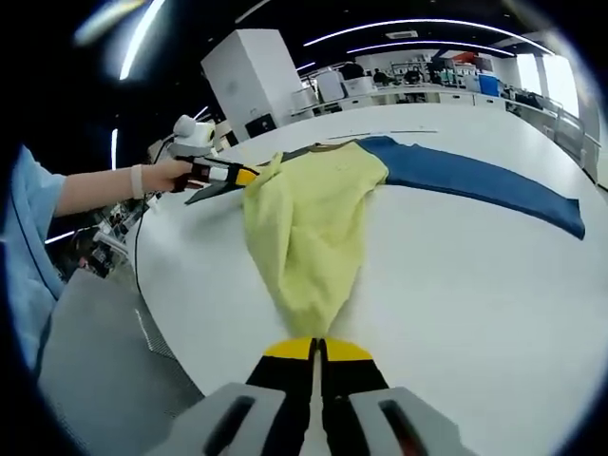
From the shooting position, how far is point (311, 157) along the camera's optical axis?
0.383m

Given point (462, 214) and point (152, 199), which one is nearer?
point (462, 214)

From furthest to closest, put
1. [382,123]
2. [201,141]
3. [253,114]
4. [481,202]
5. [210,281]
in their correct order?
1. [253,114]
2. [382,123]
3. [201,141]
4. [210,281]
5. [481,202]

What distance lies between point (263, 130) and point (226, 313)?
9.167 feet

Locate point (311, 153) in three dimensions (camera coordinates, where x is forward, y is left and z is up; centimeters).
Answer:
(41.2, 0.6, 19.9)

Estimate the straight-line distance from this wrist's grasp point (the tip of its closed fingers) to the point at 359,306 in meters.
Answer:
0.024

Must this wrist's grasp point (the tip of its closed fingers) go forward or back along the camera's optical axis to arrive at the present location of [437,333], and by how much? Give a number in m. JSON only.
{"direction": "back", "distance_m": 0.030}

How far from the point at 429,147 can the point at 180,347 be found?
463 mm

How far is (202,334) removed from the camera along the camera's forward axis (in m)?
0.159

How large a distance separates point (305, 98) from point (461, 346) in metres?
2.778

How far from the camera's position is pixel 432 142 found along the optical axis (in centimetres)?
30.2

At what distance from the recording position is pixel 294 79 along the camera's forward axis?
2.332 metres

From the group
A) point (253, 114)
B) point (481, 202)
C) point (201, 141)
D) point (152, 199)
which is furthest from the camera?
point (253, 114)

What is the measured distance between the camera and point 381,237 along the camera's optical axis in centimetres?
17.0

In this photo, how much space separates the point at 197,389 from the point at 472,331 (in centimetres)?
21.3

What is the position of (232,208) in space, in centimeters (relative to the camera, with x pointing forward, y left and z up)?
(34.8, 15.2, 6.5)

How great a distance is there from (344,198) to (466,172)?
0.176 meters

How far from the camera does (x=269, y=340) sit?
5.36 inches

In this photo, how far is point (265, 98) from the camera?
2.130 meters

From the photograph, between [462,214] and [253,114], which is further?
[253,114]

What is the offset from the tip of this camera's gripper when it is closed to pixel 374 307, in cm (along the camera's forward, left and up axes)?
(0.0, -3.0, 1.2)

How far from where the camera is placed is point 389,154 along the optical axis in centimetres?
29.1

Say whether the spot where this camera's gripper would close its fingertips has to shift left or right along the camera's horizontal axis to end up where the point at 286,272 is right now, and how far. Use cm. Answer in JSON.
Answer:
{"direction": "left", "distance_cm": 3.5}

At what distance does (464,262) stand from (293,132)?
837 mm

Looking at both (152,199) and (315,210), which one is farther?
(152,199)

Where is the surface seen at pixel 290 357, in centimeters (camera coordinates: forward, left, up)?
(8.2, 1.1, -5.3)

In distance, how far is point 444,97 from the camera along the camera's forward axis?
4.338ft
